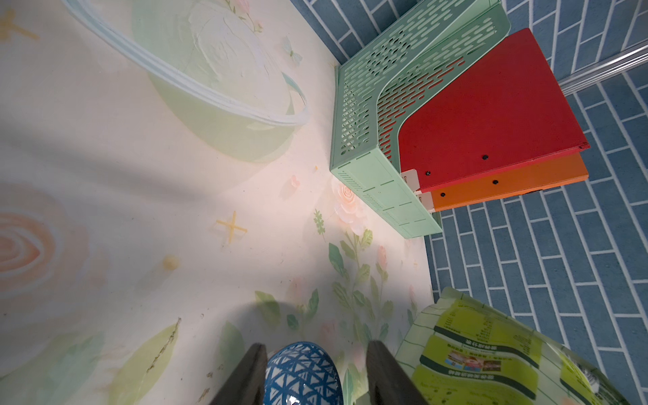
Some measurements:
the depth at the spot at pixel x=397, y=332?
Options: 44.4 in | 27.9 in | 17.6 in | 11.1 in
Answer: 17.6 in
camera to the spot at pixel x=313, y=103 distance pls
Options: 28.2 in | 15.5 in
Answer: 15.5 in
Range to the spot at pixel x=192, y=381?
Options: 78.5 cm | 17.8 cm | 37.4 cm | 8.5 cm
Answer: 17.8 cm
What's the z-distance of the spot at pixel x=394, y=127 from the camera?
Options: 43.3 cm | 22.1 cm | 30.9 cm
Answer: 43.3 cm
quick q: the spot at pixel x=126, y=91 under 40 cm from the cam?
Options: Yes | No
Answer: Yes
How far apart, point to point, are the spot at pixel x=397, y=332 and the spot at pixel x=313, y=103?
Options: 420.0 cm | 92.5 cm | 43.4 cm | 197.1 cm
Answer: 43.4 cm
